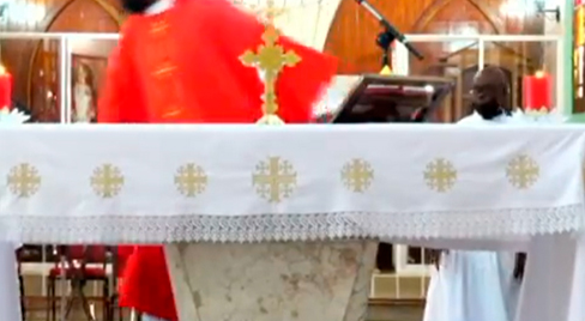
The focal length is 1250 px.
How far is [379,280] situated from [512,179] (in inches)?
273

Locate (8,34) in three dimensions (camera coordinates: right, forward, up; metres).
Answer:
(-2.55, 11.13, 1.14)

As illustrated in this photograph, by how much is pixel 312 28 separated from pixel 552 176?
28.0ft

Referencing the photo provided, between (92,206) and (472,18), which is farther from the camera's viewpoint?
(472,18)

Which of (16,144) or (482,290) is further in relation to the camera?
(482,290)

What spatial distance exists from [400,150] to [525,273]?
1002mm

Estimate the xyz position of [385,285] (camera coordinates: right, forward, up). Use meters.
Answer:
(0.81, 10.92, -1.09)

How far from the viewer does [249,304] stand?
4084 mm

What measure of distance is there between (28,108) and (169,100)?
7746 millimetres

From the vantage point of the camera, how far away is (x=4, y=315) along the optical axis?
4.30 metres

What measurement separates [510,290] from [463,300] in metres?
0.25

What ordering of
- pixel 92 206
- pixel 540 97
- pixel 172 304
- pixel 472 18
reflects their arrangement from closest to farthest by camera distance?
pixel 92 206 < pixel 172 304 < pixel 540 97 < pixel 472 18

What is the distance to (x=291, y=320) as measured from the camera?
4090 mm

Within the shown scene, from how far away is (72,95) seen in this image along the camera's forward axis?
12.3 metres

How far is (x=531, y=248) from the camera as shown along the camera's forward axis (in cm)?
459

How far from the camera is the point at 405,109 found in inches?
178

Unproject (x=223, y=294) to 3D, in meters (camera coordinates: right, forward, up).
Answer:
(-0.23, 4.08, -0.44)

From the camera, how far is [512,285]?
6.19 m

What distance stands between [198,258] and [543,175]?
1136 mm

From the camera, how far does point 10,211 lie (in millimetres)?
3891

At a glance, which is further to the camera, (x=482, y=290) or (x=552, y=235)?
(x=482, y=290)

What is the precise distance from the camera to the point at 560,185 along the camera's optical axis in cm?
396

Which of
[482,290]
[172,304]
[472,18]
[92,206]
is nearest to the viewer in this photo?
[92,206]
